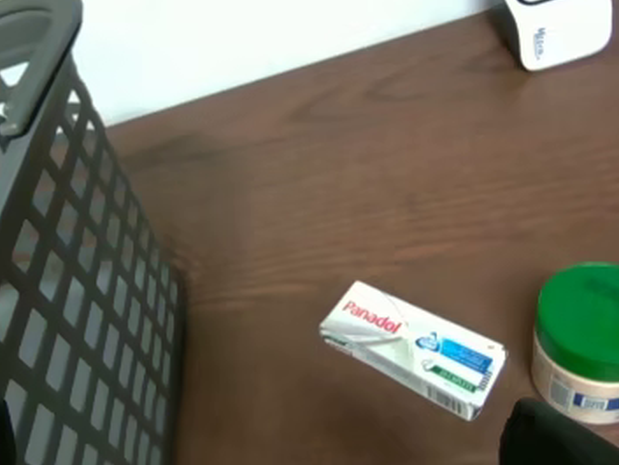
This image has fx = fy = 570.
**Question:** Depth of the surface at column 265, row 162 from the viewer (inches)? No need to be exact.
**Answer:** The surface at column 265, row 162 sits about 24in away.

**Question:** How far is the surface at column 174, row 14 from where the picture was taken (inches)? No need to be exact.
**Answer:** The camera is 26in from the surface at column 174, row 14.

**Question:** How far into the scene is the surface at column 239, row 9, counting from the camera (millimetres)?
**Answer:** Roughly 656mm from the viewpoint.

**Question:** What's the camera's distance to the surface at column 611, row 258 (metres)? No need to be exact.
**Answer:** The depth is 0.44m.

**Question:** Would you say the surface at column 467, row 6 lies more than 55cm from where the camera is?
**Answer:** Yes.

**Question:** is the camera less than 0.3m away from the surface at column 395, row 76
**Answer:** No.

